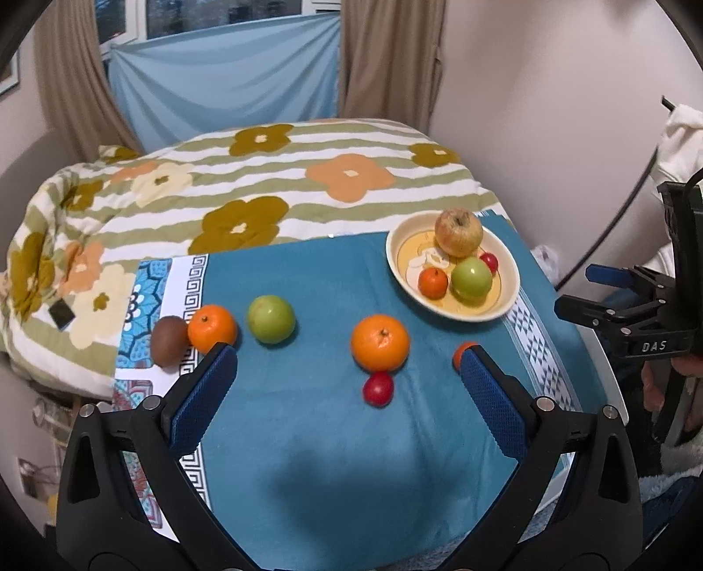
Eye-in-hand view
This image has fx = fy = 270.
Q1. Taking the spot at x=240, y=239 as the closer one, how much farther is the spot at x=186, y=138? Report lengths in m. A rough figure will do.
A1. 0.57m

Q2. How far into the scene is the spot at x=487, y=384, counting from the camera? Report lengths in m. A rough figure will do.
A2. 0.08m

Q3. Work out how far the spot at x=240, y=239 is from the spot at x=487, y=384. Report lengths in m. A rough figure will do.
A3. 0.67m

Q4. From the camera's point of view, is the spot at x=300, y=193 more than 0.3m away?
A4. yes

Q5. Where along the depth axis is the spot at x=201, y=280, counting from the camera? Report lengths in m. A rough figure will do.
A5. 0.33m

